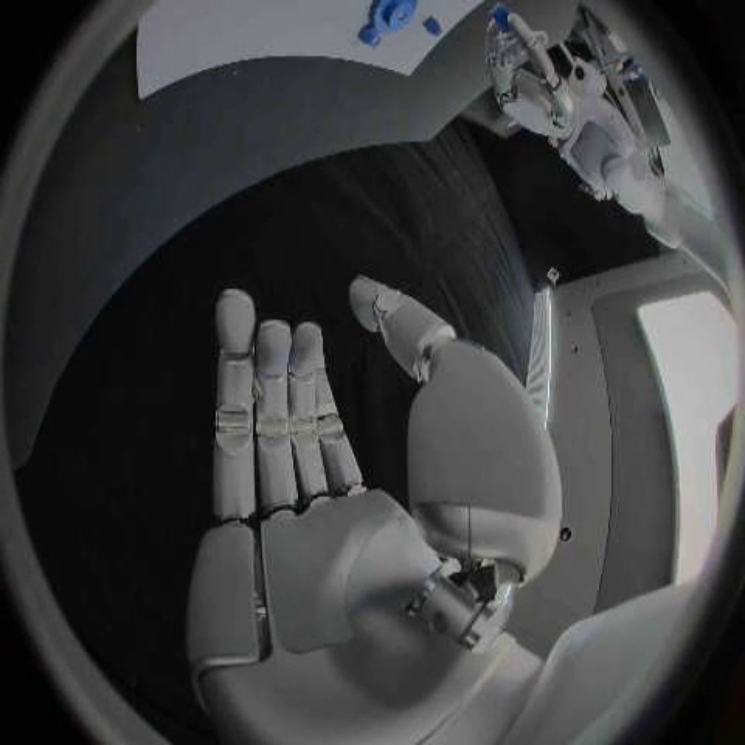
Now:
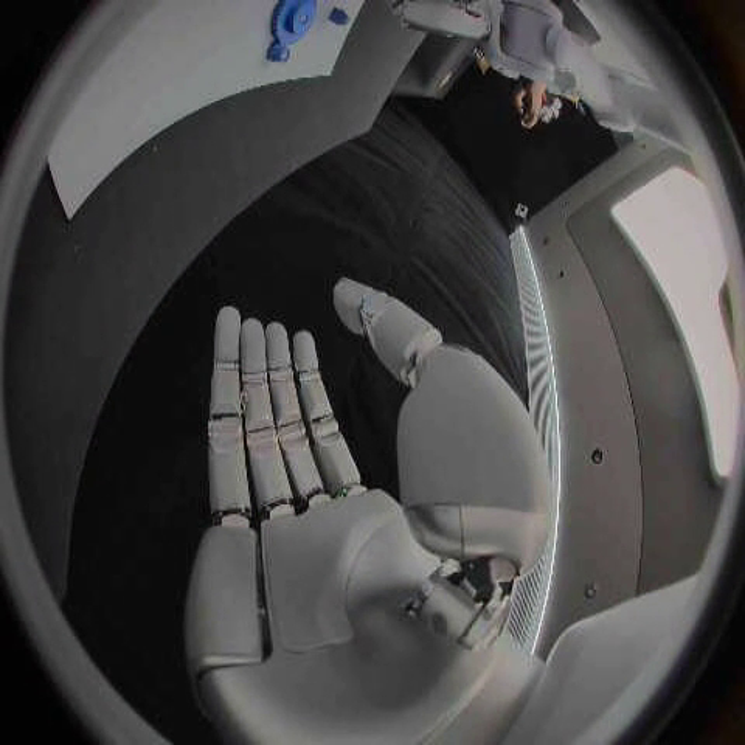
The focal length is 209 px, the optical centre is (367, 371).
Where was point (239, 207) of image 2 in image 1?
[293, 162]
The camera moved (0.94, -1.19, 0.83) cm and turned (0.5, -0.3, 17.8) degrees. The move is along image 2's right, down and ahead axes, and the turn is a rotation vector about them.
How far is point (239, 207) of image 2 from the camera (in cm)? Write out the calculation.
Match in image 1: (293, 162)
Lens distortion: too large to triangulate
Depth by eye ~ 28.1 cm
